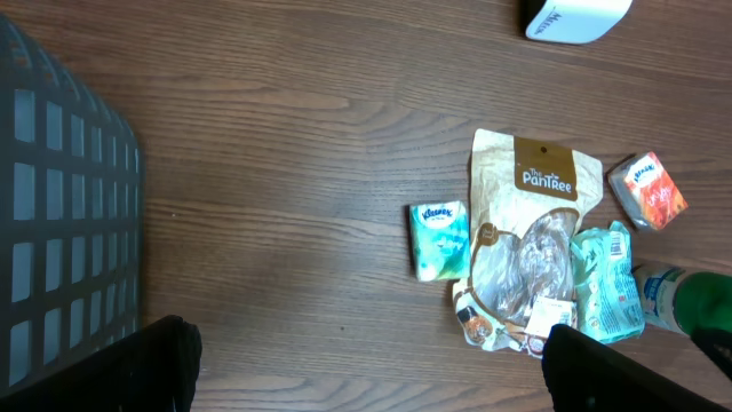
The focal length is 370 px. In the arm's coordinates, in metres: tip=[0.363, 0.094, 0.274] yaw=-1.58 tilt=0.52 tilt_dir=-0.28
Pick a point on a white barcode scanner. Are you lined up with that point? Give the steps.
White barcode scanner: pixel (573, 22)
Where the gripper would land: (323, 252)
Offset right in the image ≈ 0.250 m
Offset up in the image ≈ 0.240 m
Image right, in the arm's axes = (cos(yaw), sin(yaw)) = (cos(-1.58), sin(-1.58)) = (-0.009, -1.000)
Image up, in the arm's axes = (-sin(yaw), cos(yaw)) = (1.000, -0.009)
Move = offset right × image right + offset up × image up = 0.250 × (-0.009, -1.000) + 0.240 × (1.000, -0.009) = (0.238, -0.252) m
Goal = tip + move = (0.363, 0.094) + (0.238, -0.252) = (0.601, -0.158) m
Length of the move = √(0.238² + (-0.252)²) = 0.347 m
Lined up (within 0.02 m)? 0.347 ≥ 0.02, so no
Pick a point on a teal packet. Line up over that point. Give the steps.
Teal packet: pixel (611, 321)
Where the gripper would land: (323, 252)
Offset right in the image ≈ 0.300 m
Offset up in the image ≈ -0.069 m
Image right, in the arm's axes = (cos(yaw), sin(yaw)) = (cos(-1.58), sin(-1.58)) = (-0.009, -1.000)
Image up, in the arm's axes = (-sin(yaw), cos(yaw)) = (1.000, -0.009)
Move = offset right × image right + offset up × image up = 0.300 × (-0.009, -1.000) + (-0.069) × (1.000, -0.009) = (-0.072, -0.299) m
Goal = tip + move = (0.363, 0.094) + (-0.072, -0.299) = (0.291, -0.205) m
Length of the move = √((-0.072)² + (-0.299)²) = 0.308 m
Lined up already (within 0.02 m)? 0.308 ≥ 0.02, so no
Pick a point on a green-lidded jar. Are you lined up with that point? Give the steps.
Green-lidded jar: pixel (684, 296)
Where the gripper would land: (323, 252)
Offset right in the image ≈ 0.342 m
Offset up in the image ≈ -0.037 m
Image right, in the arm's axes = (cos(yaw), sin(yaw)) = (cos(-1.58), sin(-1.58)) = (-0.009, -1.000)
Image up, in the arm's axes = (-sin(yaw), cos(yaw)) = (1.000, -0.009)
Move = offset right × image right + offset up × image up = 0.342 × (-0.009, -1.000) + (-0.037) × (1.000, -0.009) = (-0.040, -0.342) m
Goal = tip + move = (0.363, 0.094) + (-0.040, -0.342) = (0.323, -0.248) m
Length of the move = √((-0.040)² + (-0.342)²) = 0.344 m
Lined up (within 0.02 m)? 0.344 ≥ 0.02, so no
